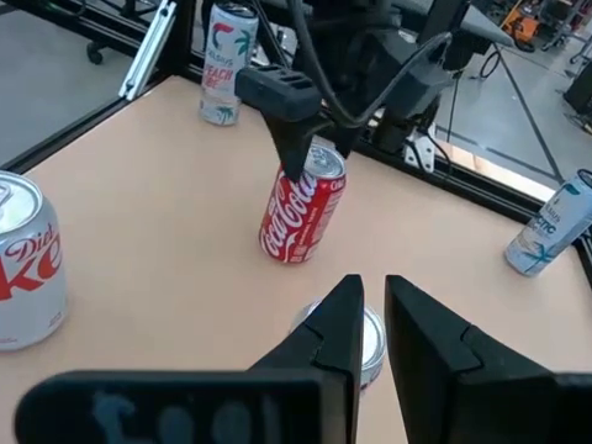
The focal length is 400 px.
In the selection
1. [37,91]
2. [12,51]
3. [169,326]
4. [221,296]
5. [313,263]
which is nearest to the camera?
[169,326]

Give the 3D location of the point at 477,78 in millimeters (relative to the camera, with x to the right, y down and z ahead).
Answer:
(2001, -1581, 4207)

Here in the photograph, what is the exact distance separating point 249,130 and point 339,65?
31.9 cm

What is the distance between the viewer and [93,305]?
34.7 centimetres

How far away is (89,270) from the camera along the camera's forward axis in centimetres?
37.0

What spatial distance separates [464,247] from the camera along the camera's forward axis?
0.547 meters

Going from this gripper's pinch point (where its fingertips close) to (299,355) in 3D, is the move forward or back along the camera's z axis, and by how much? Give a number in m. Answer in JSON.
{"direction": "back", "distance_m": 0.044}

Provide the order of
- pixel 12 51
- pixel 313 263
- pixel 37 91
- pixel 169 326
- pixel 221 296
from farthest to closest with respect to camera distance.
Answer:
pixel 12 51, pixel 37 91, pixel 313 263, pixel 221 296, pixel 169 326

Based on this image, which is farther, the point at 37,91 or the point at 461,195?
the point at 37,91

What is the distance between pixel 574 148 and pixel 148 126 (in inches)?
166.13

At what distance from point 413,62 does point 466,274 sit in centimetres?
31.4

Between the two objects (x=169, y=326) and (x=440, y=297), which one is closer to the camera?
(x=169, y=326)

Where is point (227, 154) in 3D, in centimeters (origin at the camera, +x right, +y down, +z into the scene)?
(-8.9, -8.9, 54.6)

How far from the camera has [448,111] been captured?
335.5cm

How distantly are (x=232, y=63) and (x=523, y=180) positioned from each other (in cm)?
58.4

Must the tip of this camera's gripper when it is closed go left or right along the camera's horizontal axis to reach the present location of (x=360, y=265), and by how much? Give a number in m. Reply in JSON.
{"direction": "right", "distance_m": 0.055}

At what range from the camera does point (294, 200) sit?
1.214 ft

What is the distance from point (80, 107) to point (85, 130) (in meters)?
1.671

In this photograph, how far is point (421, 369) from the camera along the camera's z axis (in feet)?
0.241

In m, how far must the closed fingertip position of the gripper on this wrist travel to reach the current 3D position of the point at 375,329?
0.158

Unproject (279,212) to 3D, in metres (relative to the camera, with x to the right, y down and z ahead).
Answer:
(-0.015, -0.009, 0.389)

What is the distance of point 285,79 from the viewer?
0.874 ft

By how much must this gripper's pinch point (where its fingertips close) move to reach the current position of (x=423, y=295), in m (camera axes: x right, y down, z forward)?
(0.007, -0.003, -0.020)

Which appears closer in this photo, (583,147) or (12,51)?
(12,51)

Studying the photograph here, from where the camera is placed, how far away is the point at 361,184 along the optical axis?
0.586 meters

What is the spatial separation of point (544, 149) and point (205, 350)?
12.606ft

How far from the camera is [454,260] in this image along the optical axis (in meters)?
0.521
